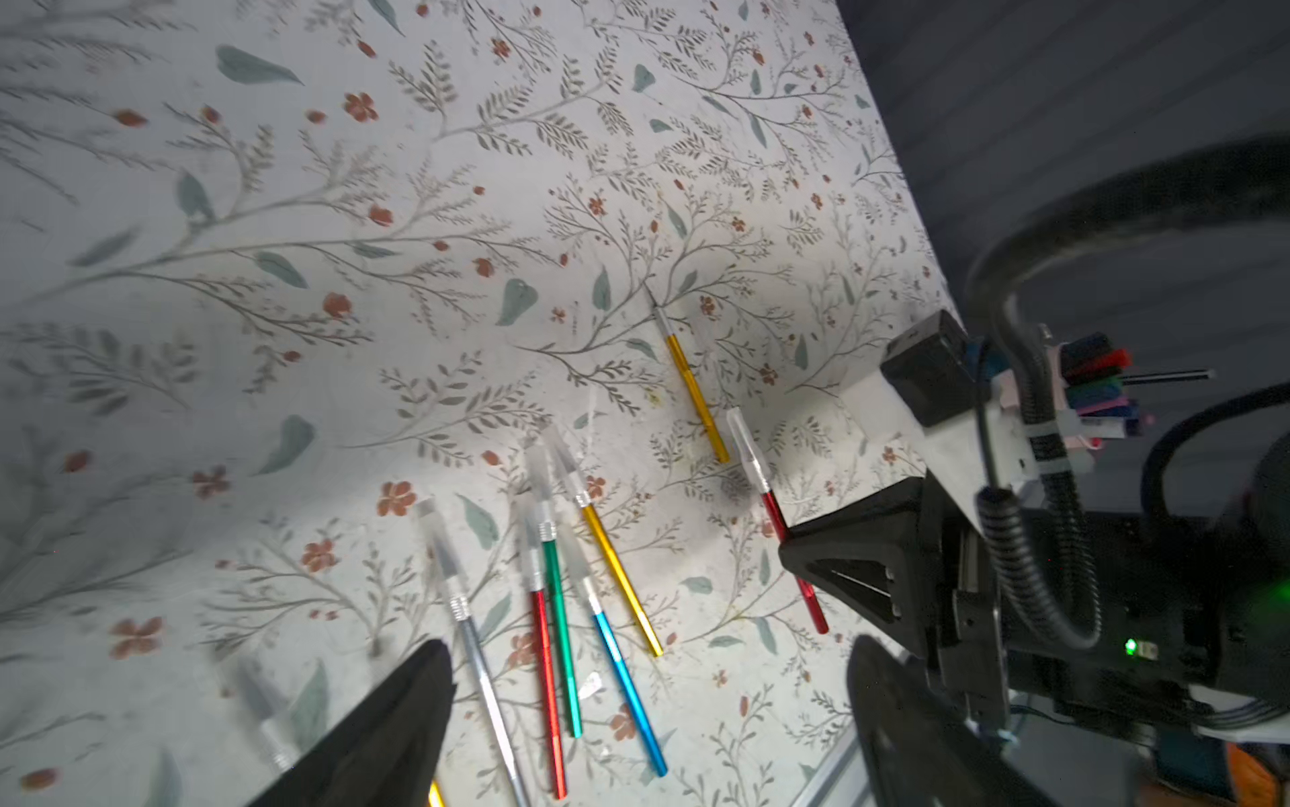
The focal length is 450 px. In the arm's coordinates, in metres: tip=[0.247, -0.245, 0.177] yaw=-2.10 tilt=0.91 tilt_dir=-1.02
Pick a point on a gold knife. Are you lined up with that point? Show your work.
Gold knife: pixel (691, 387)
Where the gripper would land if lowered vertically: (478, 599)
Gap right in the image ≈ 0.131 m
Gap up in the image ≈ 0.125 m
Image right, in the arm's axes = (cos(yaw), sin(yaw)) = (cos(-2.10), sin(-2.10)) = (-0.505, -0.863)
Image up, in the arm's axes = (-sin(yaw), cos(yaw)) = (0.863, -0.505)
Move = gap right * image right + gap up * image up = 0.131 * (-0.505, -0.863) + 0.125 * (0.863, -0.505) = (0.042, -0.176) m
Goal = tip + move = (0.247, -0.245) + (0.042, -0.176) = (0.289, -0.421) m
Length of the move = sqrt(0.042^2 + (-0.176)^2) = 0.181 m
Lined up (within 0.02 m)? 0.181 >= 0.02, so no
